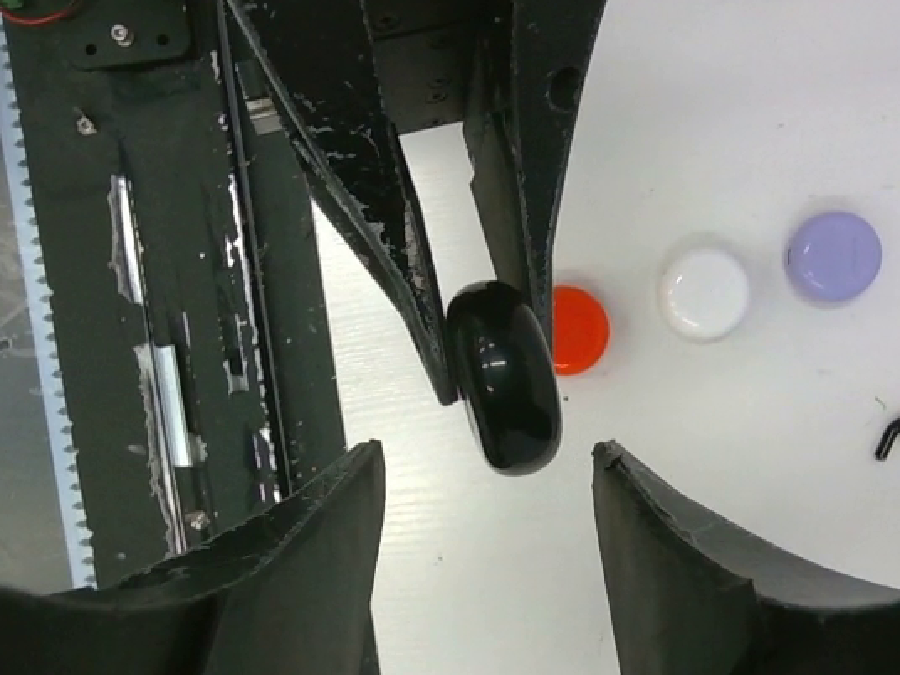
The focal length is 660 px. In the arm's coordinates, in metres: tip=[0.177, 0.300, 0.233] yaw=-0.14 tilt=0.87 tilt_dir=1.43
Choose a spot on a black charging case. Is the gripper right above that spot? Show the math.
Black charging case: pixel (502, 376)
Spot straight below the gripper: (488, 454)
Offset right in the image ≈ 0.004 m
Offset up in the image ≈ 0.018 m
Image right, in the arm's axes = (cos(yaw), sin(yaw)) = (cos(-0.14), sin(-0.14)) = (0.990, -0.140)
Image up, in the arm's axes = (-sin(yaw), cos(yaw)) = (0.140, 0.990)
Move = offset right × image right + offset up × image up = 0.004 × (0.990, -0.140) + 0.018 × (0.140, 0.990) = (0.006, 0.017) m
New position = tip + move = (0.177, 0.300) + (0.006, 0.017) = (0.183, 0.317) m
Length of the move = √(0.006² + 0.017²) = 0.018 m
Lined up (within 0.02 m)? 0.018 < 0.02, so yes
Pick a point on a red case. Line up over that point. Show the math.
Red case: pixel (578, 329)
Spot straight below the gripper: (488, 454)
Offset right in the image ≈ 0.047 m
Offset up in the image ≈ 0.041 m
Image right, in the arm's axes = (cos(yaw), sin(yaw)) = (cos(-0.14), sin(-0.14)) = (0.990, -0.140)
Image up, in the arm's axes = (-sin(yaw), cos(yaw)) = (0.140, 0.990)
Move = offset right × image right + offset up × image up = 0.047 × (0.990, -0.140) + 0.041 × (0.140, 0.990) = (0.052, 0.034) m
New position = tip + move = (0.177, 0.300) + (0.052, 0.034) = (0.229, 0.334) m
Length of the move = √(0.052² + 0.034²) = 0.062 m
Lined up before the move (within 0.02 m)? 0.062 ≥ 0.02, so no
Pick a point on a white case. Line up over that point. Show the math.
White case: pixel (704, 291)
Spot straight below the gripper: (488, 454)
Offset right in the image ≈ 0.115 m
Offset up in the image ≈ 0.062 m
Image right, in the arm's axes = (cos(yaw), sin(yaw)) = (cos(-0.14), sin(-0.14)) = (0.990, -0.140)
Image up, in the arm's axes = (-sin(yaw), cos(yaw)) = (0.140, 0.990)
Move = offset right × image right + offset up × image up = 0.115 × (0.990, -0.140) + 0.062 × (0.140, 0.990) = (0.123, 0.045) m
New position = tip + move = (0.177, 0.300) + (0.123, 0.045) = (0.300, 0.345) m
Length of the move = √(0.123² + 0.045²) = 0.131 m
Lined up before the move (within 0.02 m)? 0.131 ≥ 0.02, so no
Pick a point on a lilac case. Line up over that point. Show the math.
Lilac case: pixel (833, 256)
Spot straight below the gripper: (488, 454)
Offset right in the image ≈ 0.184 m
Offset up in the image ≈ 0.080 m
Image right, in the arm's axes = (cos(yaw), sin(yaw)) = (cos(-0.14), sin(-0.14)) = (0.990, -0.140)
Image up, in the arm's axes = (-sin(yaw), cos(yaw)) = (0.140, 0.990)
Move = offset right × image right + offset up × image up = 0.184 × (0.990, -0.140) + 0.080 × (0.140, 0.990) = (0.193, 0.053) m
New position = tip + move = (0.177, 0.300) + (0.193, 0.053) = (0.370, 0.353) m
Length of the move = √(0.193² + 0.053²) = 0.200 m
Lined up before the move (within 0.02 m)? 0.200 ≥ 0.02, so no
